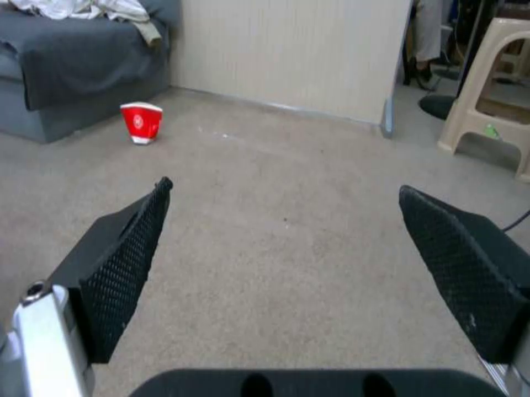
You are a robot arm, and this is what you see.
The physical width of the red-and-white paper bowl near column 142, row 116 comes out to 122 millimeters.
The red-and-white paper bowl near column 142, row 116 has a depth from the camera of 964 millimeters.
